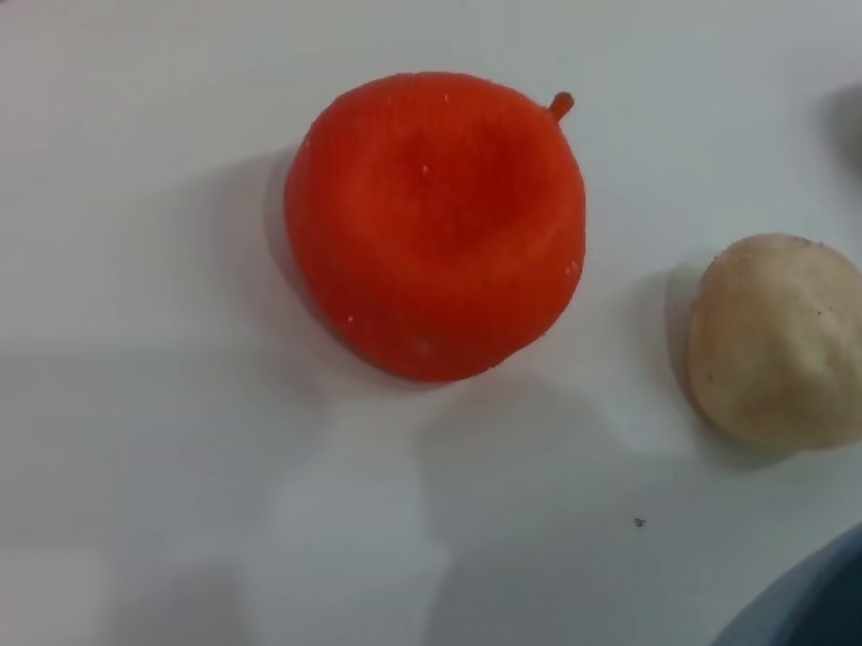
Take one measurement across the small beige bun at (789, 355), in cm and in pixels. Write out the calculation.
Physical size ≈ 6.6 cm
Endpoints: (733, 243), (835, 447)
Size in the image = √((835 − 733)² + (447 − 243)²) = 228 px
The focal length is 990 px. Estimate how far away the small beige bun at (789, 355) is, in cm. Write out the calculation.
Distance from the camera = focal length × physical size ÷ size in the image = 990 × 6.6 ÷ 228 = 28.7 cm
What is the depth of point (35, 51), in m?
0.30
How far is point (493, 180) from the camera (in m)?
0.25
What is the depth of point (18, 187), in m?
0.28
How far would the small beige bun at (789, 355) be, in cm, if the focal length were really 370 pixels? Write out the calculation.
Distance from the camera = focal length × physical size ÷ size in the image = 370 × 6.6 ÷ 228 = 10.7 cm
